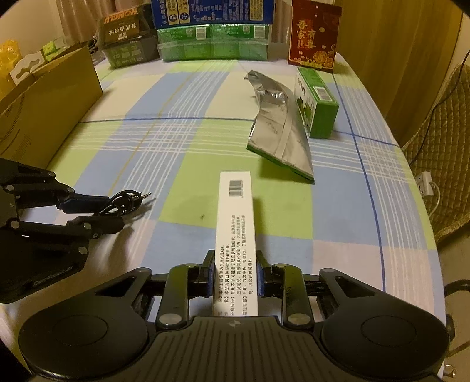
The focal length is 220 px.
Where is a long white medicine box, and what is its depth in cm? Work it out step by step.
Pixel: (235, 229)
Opposite edges: (215, 243), (255, 244)
Size in the image = √((255 − 215)² + (244 − 243)²) = 40 px
Physical size ≈ 2.4 cm
Depth = focal length × physical size / size in the image = 220 × 2.4 / 40 = 13.2 cm
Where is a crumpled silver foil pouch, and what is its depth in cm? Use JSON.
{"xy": [279, 128], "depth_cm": 21.8}
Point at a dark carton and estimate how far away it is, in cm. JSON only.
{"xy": [126, 38], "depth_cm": 39.0}
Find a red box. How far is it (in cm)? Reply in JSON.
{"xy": [314, 34], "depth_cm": 33.0}
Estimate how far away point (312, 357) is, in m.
0.04
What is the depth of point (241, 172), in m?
0.17
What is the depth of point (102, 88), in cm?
41.2
